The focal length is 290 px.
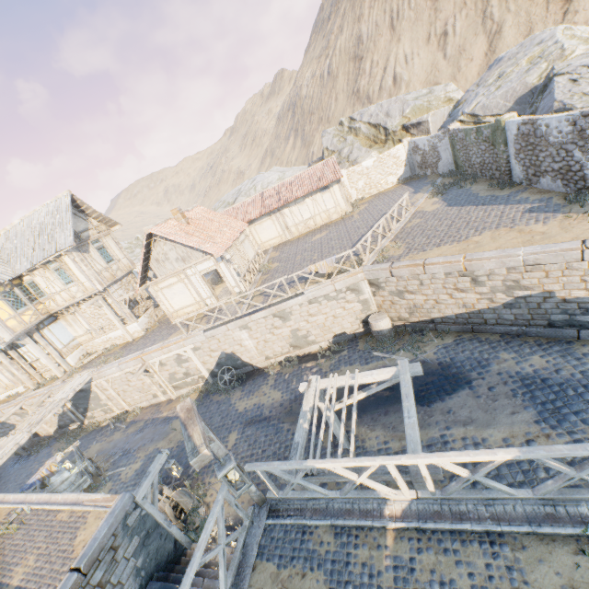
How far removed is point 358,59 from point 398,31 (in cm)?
782

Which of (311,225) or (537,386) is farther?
(311,225)

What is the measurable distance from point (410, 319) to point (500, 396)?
16.4 feet

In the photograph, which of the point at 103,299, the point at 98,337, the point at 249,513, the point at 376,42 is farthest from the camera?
the point at 376,42

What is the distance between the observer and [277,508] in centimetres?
601

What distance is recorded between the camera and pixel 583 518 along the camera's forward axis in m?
4.00

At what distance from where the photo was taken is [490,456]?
13.4ft

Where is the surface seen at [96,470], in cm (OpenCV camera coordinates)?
(-985, 876, 1463)

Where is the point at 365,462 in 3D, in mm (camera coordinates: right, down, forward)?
(1151, 2711, 4754)

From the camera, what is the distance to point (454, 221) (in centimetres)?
1427

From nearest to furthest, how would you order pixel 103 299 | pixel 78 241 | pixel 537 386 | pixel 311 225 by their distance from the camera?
pixel 537 386, pixel 78 241, pixel 103 299, pixel 311 225

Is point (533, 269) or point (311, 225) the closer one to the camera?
point (533, 269)

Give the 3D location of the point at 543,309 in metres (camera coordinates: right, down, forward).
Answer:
(8.61, 0.52, 10.18)

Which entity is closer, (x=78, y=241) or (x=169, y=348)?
(x=169, y=348)

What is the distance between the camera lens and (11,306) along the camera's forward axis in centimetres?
1795

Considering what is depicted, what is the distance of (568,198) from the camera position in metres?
11.1

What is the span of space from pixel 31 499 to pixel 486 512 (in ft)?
43.8

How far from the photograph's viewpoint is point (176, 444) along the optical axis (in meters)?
14.2

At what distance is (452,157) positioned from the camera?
2108 centimetres

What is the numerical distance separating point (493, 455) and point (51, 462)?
15.5 m

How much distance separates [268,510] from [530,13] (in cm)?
5206

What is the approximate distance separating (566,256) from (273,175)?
35.5m

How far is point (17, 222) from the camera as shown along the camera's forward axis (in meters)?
19.4
